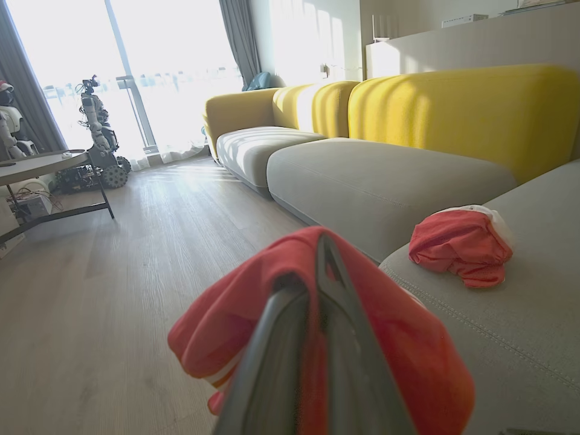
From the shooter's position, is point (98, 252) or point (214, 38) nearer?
point (98, 252)

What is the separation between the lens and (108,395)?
0.84m

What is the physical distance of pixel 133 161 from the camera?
3.47m

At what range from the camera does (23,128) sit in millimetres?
2633

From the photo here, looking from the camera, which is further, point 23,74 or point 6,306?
point 23,74

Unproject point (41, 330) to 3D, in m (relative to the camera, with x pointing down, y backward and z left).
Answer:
(0.417, -1.154, 0.913)

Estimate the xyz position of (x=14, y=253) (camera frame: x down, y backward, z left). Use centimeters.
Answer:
(21.3, -186.0, 163.3)

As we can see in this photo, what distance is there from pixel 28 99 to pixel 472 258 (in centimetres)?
369.7

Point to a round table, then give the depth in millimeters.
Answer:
(8,172), 1617 millimeters

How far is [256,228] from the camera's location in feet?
5.37

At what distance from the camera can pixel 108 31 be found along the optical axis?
310.1cm

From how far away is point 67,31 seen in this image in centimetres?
296.7

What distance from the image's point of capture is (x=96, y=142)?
2778 mm

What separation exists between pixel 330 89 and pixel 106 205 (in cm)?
169.7

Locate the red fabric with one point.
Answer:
(238, 326)

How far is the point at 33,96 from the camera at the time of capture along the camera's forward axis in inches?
108.99

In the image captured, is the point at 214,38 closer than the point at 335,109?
No

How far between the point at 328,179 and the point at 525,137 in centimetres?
74.1

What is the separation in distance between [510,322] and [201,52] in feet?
12.82
